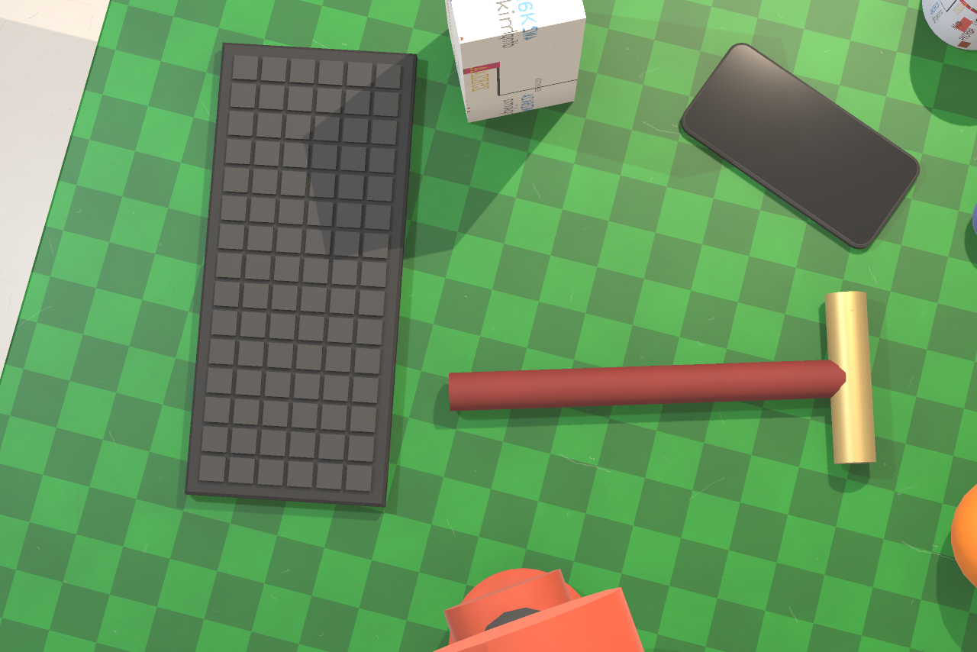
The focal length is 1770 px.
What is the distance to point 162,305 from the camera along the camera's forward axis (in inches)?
46.16

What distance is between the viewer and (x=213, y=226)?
3.820 ft

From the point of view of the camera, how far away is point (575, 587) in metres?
1.147

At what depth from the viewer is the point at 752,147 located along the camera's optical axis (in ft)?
3.845

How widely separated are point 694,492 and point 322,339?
262 mm

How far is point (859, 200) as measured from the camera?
1167 mm

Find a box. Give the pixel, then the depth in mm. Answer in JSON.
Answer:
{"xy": [515, 53], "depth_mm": 1040}

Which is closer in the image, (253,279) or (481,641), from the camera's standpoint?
(481,641)

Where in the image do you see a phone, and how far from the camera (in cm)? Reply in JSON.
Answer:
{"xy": [800, 146], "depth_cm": 117.2}

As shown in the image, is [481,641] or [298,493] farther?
[298,493]

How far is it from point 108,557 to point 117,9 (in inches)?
14.48

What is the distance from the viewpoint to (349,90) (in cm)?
117.1

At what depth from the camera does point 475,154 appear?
1.182m

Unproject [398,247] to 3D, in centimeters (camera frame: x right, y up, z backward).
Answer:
(-5.9, 5.1, -116.1)

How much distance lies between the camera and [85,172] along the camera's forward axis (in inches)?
46.61

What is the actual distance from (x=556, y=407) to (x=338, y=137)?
229 millimetres

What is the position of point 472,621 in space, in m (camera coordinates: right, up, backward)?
(-0.009, -0.165, -0.985)

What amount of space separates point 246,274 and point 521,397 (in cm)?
19.8
